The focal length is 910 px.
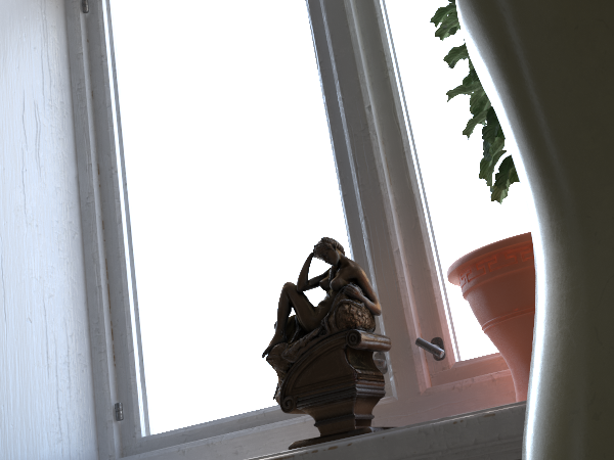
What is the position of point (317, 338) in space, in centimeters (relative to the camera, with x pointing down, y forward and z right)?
(17, 140, 2)

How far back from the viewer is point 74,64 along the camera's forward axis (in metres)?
2.05

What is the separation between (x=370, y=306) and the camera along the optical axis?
1.44m

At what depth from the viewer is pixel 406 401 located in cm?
149

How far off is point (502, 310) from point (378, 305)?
0.27 m

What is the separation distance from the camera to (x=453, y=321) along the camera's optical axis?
1537 millimetres

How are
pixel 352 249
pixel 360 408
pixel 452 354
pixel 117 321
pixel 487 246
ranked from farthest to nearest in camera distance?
pixel 117 321, pixel 352 249, pixel 452 354, pixel 360 408, pixel 487 246

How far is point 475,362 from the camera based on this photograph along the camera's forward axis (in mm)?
1469

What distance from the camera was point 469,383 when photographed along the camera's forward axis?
4.72 ft

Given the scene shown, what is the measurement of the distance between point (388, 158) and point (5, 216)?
750 millimetres

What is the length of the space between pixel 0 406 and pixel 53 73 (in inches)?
29.9

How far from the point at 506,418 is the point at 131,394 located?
88 centimetres

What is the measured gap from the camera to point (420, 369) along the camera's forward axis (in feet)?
4.89

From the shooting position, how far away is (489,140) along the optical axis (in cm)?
133

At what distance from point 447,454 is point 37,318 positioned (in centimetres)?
89

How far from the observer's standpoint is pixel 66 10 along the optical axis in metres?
2.10

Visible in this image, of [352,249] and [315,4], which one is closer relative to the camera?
[352,249]

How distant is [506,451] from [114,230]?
1027 mm

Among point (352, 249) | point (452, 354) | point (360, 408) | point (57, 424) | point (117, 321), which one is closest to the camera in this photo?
point (360, 408)

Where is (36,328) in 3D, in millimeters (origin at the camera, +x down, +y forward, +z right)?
(188, 1751, -518)

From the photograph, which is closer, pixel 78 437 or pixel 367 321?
pixel 367 321

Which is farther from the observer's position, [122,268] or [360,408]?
[122,268]

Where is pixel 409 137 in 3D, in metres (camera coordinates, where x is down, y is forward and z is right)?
(-0.17, 1.62, 0.18)
